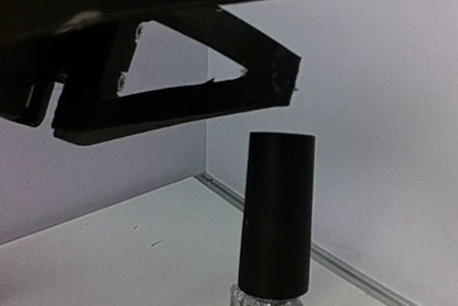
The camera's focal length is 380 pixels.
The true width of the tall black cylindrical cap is 1.5 centimetres.
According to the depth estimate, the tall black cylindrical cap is 7.8 centimetres from the camera.
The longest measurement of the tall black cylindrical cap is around 3.6 centimetres.
